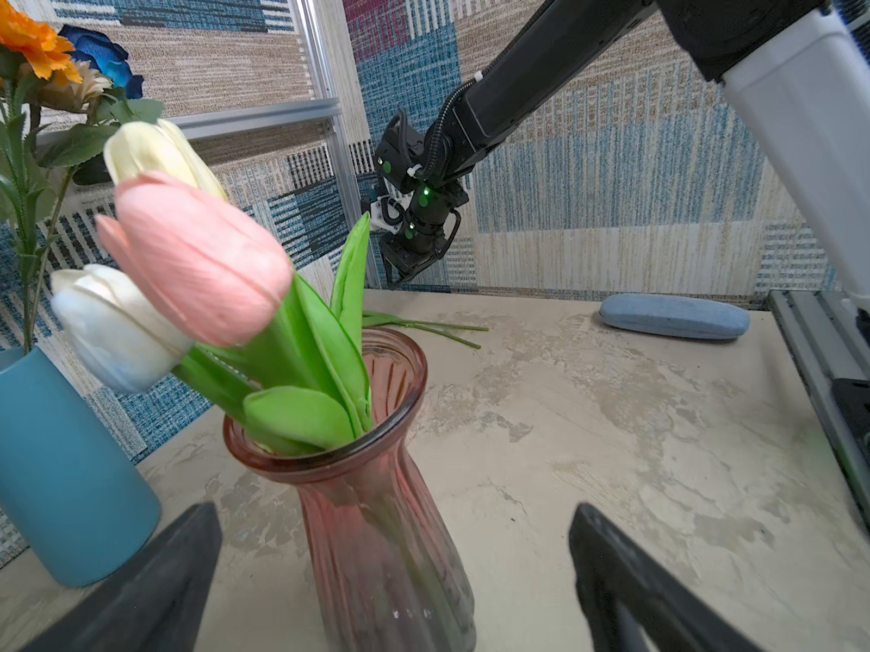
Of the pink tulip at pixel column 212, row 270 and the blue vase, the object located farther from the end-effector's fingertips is the blue vase.
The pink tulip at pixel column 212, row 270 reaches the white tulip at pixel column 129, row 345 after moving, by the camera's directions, 4.2 cm left, 1.9 cm down and 3.1 cm forward.
